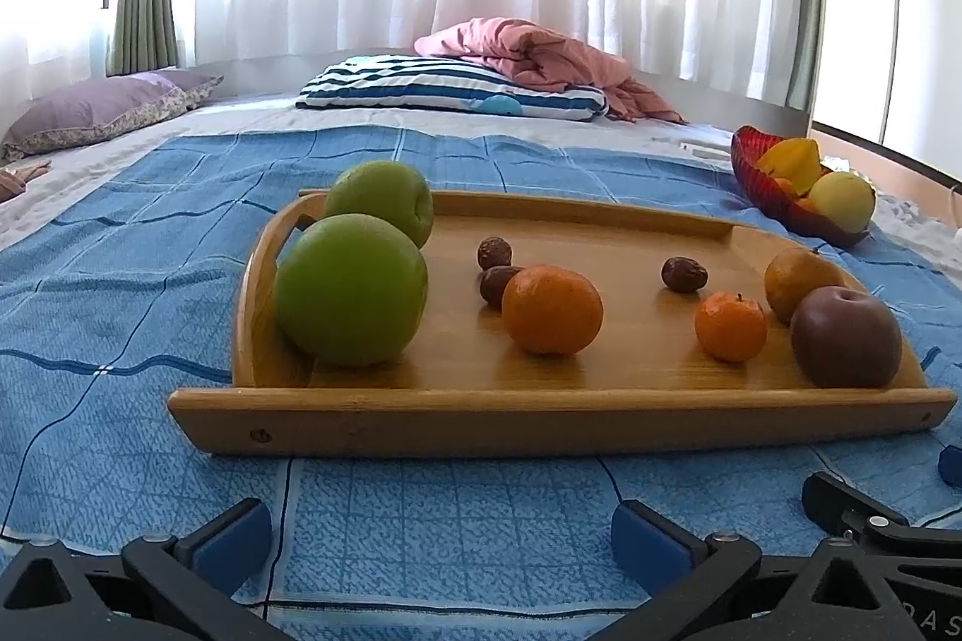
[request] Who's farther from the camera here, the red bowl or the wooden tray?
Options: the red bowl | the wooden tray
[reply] the red bowl
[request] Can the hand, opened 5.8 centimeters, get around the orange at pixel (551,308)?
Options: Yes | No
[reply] Yes
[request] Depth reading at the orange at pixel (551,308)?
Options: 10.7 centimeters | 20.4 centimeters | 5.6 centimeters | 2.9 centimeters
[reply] 20.4 centimeters
